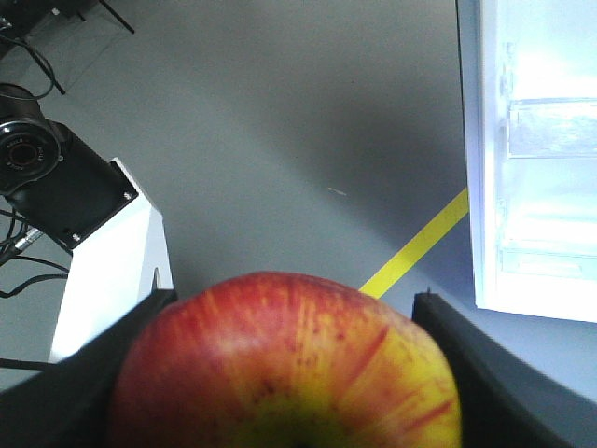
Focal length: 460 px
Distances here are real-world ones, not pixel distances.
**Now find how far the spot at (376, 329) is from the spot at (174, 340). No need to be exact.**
Roughly 38 mm

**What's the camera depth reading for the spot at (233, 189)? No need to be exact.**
Roughly 1613 mm

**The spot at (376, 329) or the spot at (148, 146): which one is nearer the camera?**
The spot at (376, 329)

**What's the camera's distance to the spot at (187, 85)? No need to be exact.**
Roughly 2163 mm

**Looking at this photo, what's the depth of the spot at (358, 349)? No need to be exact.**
Roughly 84 mm

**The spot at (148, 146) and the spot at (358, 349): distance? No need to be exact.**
Roughly 2026 mm

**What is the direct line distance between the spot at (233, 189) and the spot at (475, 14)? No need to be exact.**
Roughly 1270 mm

